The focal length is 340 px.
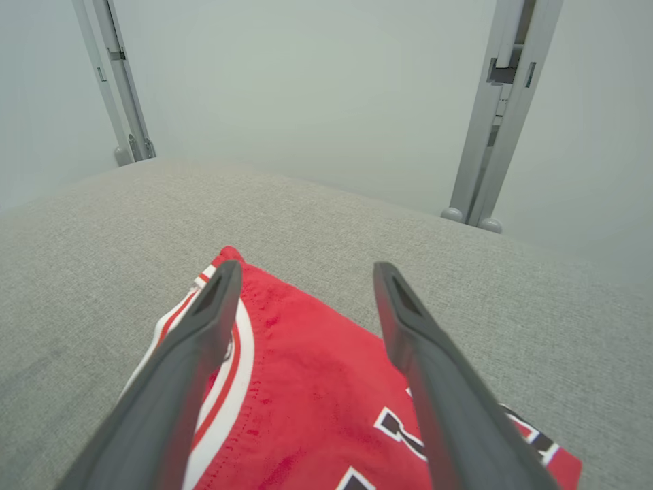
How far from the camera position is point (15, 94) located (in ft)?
2.30

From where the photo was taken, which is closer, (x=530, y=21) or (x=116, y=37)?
(x=530, y=21)

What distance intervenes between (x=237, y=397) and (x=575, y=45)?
614mm

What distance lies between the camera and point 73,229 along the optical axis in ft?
1.17

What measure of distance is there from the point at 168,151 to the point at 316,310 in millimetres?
994

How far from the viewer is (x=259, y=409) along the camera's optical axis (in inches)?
6.05

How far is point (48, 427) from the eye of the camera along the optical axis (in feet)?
0.61

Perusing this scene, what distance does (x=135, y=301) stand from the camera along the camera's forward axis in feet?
0.87

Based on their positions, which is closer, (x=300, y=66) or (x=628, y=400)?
(x=628, y=400)

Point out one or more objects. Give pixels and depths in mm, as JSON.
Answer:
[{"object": "garment", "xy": [309, 382], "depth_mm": 165}]

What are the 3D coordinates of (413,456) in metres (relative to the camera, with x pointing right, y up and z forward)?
(0.035, -0.084, 0.137)

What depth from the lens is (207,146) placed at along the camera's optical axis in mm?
918

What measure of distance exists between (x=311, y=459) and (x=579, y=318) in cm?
23.5

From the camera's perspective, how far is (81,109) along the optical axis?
0.84m

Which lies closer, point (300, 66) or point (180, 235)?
point (180, 235)

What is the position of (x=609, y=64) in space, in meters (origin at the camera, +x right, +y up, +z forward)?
(0.384, 0.245, 0.473)

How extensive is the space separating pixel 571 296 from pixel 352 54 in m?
0.54

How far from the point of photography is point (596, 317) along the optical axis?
26.7 centimetres
